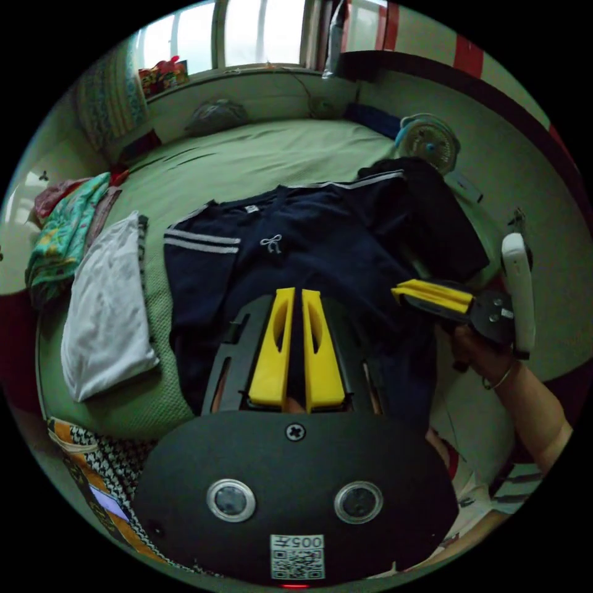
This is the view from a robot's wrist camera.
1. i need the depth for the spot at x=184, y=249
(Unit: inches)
It's about 13.3 inches away.
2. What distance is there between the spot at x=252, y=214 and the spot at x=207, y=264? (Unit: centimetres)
17.6 centimetres
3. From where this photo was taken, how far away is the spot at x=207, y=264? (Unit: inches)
About 13.3 inches from the camera.
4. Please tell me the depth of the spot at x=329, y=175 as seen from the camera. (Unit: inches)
Around 20.6 inches.
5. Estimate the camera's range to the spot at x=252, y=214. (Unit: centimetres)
40.2 centimetres or so.
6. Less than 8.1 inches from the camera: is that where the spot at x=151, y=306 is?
No.
